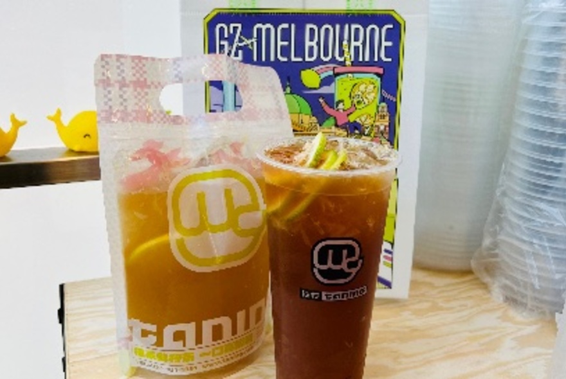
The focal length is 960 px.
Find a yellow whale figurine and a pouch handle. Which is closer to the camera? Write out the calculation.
Yellow whale figurine: pixel (78, 131), depth ≈ 98.4 cm
Pouch handle: pixel (152, 75), depth ≈ 71.9 cm
Depths: 71.9 < 98.4
Closer: pouch handle
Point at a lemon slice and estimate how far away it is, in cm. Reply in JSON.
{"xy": [148, 247], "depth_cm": 71.3}
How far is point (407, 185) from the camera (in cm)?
84.4
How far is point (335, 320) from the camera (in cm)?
69.3
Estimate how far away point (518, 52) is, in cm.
85.2
